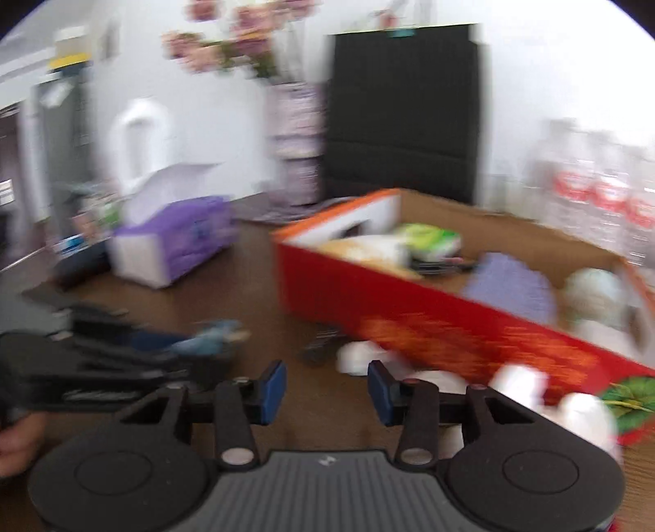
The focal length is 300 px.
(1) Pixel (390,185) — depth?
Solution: 42.9 centimeters
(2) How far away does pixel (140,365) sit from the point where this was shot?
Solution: 12.9 centimeters
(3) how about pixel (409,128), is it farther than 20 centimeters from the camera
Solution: Yes
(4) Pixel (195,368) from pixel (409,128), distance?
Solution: 39.3 centimeters
